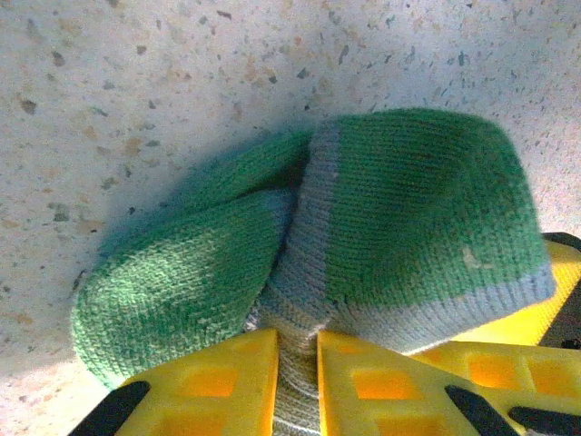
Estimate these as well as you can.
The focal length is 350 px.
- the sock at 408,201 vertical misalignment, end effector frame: up 0.04 metres
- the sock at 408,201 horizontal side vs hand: right
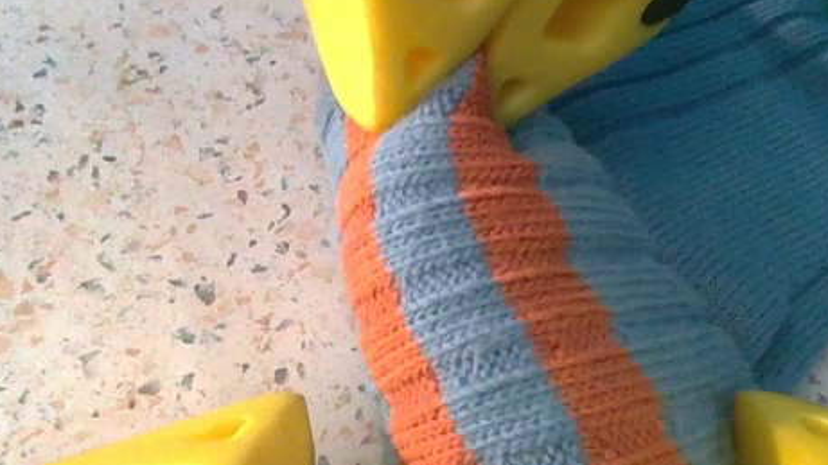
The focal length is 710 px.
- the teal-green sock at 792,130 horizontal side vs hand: right
